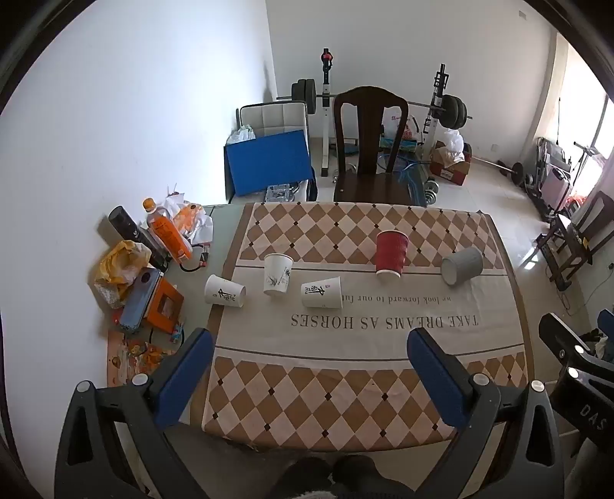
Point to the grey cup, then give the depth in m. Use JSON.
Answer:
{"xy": [461, 265], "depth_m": 0.498}

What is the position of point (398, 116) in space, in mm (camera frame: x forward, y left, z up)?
(1661, -775, 1239)

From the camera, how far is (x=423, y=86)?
1.588m

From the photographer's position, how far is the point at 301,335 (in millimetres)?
514

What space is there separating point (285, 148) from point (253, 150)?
17.3 centimetres

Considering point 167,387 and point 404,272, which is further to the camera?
point 404,272

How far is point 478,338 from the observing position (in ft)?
1.513

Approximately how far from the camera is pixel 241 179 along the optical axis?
117.4 centimetres

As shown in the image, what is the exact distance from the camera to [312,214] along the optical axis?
2.365 ft

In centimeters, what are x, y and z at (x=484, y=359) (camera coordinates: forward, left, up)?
(42.8, -43.9, -24.9)

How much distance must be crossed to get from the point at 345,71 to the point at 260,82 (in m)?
0.792

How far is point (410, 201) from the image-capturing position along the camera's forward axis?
1.209 meters

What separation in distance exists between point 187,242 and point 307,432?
1.969 ft

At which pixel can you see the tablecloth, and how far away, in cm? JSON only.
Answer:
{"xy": [384, 334], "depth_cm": 50.1}

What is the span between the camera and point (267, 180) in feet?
3.958

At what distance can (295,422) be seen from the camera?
1.322 ft

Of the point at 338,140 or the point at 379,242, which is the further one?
the point at 338,140

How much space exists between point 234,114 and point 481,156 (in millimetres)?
2699
